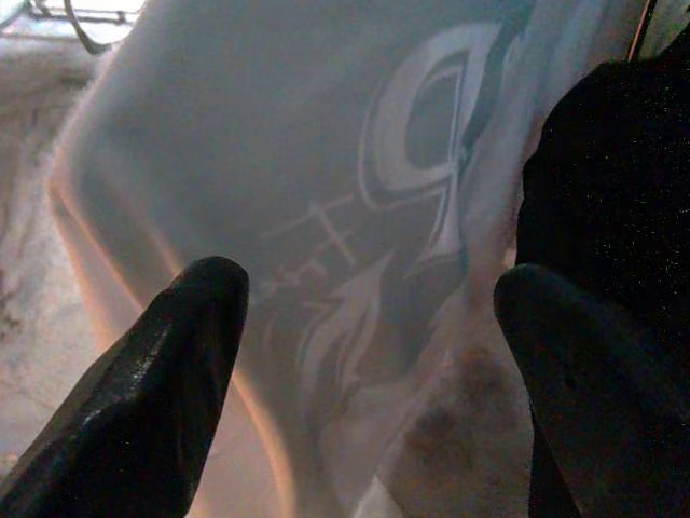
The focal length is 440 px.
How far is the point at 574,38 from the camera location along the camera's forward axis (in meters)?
0.24

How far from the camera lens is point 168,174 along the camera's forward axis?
0.316 feet

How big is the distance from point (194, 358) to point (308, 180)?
0.267 ft

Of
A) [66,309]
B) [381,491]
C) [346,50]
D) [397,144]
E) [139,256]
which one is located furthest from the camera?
[66,309]

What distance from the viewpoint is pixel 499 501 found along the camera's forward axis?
0.62 m

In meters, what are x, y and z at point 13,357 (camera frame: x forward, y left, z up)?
(0.739, 0.576, -0.171)

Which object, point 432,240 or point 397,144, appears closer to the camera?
point 397,144

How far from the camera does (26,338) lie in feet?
2.49

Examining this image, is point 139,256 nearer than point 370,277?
Yes

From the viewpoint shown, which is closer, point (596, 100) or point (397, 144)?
point (397, 144)

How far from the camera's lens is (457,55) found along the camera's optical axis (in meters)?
0.17

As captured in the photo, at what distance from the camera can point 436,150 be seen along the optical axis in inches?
7.58

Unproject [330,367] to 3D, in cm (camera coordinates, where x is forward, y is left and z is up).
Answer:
(19.6, 0.9, -4.9)

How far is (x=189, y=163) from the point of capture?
0.327 feet

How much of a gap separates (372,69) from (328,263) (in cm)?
6.9

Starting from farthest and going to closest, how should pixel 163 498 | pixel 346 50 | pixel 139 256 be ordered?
1. pixel 346 50
2. pixel 139 256
3. pixel 163 498

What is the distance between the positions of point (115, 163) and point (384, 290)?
0.15m

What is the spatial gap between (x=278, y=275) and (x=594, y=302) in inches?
3.82

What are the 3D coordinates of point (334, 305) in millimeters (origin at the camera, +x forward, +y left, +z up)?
(181, 7, -20)

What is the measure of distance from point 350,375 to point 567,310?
0.558 ft

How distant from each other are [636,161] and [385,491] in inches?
22.82

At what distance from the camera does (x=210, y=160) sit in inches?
4.09

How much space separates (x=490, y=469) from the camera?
25.30 inches
